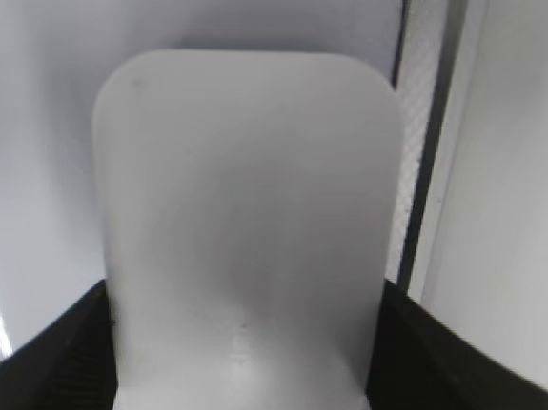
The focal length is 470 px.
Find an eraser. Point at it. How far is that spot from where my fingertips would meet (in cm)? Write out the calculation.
Where the fingertips would meet: at (240, 308), depth ≈ 12.1 cm
Eraser: at (244, 189), depth ≈ 8.8 cm
Forward = object depth - fingertip depth = 8.8 - 12.1 = -3.3 cm
Right of the fingertips ≈ 0.1 cm
Down from the fingertips ≈ -2.9 cm
Total distance = sqrt(forward^2 + right^2 + down^2) = sqrt((-3.3)^2 + 0.1^2 + (-2.9)^2) = 4.4 cm
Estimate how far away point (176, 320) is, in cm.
9.8
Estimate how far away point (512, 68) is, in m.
0.103
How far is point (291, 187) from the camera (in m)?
0.087
